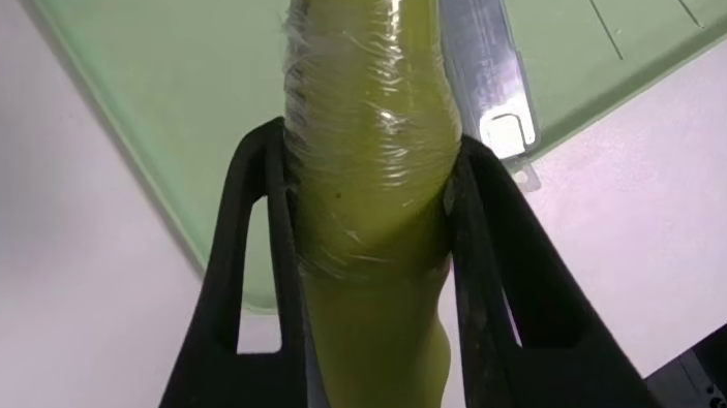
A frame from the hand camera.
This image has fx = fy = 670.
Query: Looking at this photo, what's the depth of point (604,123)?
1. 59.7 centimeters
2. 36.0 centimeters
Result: 2.
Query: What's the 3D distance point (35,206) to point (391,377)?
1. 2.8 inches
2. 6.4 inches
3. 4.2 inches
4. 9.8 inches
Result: 4.
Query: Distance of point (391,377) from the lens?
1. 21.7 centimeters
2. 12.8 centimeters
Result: 2.
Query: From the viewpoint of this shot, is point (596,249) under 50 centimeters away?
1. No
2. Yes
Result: 2.
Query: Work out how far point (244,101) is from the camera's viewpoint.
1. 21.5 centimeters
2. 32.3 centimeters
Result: 2.
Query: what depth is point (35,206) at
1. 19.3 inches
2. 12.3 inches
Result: 2.
